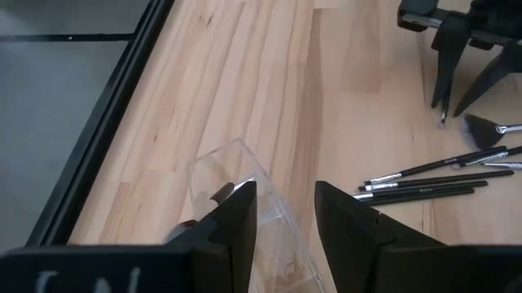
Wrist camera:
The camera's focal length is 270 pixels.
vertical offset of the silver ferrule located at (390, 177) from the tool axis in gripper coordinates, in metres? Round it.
For the arm to point straight at the silver ferrule located at (390, 177), its up/down shift in the tool frame is 0.06m down.

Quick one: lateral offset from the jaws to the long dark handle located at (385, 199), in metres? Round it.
With respect to the gripper tips, the lateral displacement of the long dark handle located at (385, 199) is 0.11m to the right.

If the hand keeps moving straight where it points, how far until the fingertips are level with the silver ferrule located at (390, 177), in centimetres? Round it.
Along the tool axis, the silver ferrule located at (390, 177) sits beyond the tool tip by 14cm.

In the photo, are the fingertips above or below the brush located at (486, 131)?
In the photo, the fingertips are below the brush located at (486, 131).

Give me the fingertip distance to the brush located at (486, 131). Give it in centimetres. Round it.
From the fingertips, the distance to the brush located at (486, 131) comes to 27cm.

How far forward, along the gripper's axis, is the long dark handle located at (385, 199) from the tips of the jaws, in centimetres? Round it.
Along the gripper's pointing direction, the long dark handle located at (385, 199) lies ahead of the fingertips by 13cm.

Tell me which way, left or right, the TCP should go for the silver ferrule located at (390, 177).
Relative to my fingers, the silver ferrule located at (390, 177) is on my right.

